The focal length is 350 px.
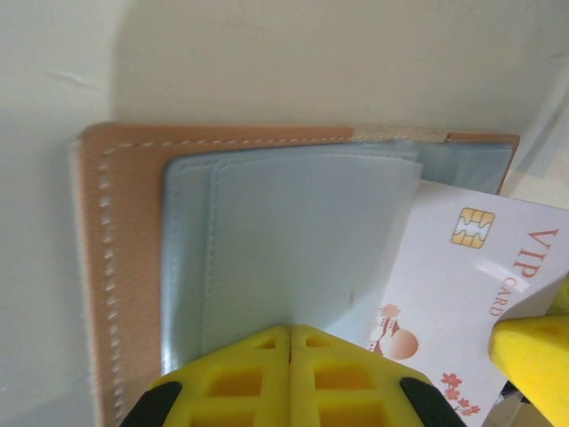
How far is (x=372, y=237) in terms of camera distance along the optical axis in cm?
10.1

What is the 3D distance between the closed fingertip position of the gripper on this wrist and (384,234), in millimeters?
41

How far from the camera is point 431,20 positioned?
89mm

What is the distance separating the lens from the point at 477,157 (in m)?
0.129

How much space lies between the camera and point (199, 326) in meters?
0.074

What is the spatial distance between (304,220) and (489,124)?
95 mm

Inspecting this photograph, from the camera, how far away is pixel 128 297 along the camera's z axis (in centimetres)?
6.2

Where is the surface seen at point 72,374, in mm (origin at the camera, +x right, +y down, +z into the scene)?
(-40, 30, 65)

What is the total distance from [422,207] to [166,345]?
79 mm

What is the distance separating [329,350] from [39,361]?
2.15 inches

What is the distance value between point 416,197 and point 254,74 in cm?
6.5

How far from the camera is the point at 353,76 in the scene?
0.080 metres

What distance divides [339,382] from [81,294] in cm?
5.3

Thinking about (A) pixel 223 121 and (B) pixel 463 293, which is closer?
(A) pixel 223 121

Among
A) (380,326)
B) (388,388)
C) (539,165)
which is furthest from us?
(539,165)

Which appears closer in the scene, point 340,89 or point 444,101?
point 340,89

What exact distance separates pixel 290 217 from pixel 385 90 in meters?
0.041

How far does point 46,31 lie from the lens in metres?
0.044

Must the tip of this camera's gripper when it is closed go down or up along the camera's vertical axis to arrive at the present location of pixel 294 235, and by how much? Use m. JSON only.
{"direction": "up", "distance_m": 0.030}

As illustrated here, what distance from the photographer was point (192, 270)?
0.221 feet

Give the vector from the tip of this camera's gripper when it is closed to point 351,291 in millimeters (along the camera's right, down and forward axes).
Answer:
(18, -12, 10)

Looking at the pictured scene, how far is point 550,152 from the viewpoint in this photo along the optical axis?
0.623ft

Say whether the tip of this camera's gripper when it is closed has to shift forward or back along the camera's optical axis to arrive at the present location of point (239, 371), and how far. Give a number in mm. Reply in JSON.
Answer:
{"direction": "back", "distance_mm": 23}

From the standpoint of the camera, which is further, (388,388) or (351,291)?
(351,291)

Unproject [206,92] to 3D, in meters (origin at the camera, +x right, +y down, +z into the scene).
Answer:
(-0.014, -0.021, 0.060)

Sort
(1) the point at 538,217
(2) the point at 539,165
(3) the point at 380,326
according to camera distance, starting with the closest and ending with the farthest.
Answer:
1. (1) the point at 538,217
2. (3) the point at 380,326
3. (2) the point at 539,165

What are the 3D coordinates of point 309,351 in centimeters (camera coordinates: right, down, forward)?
(0.5, 3.0, 7.4)
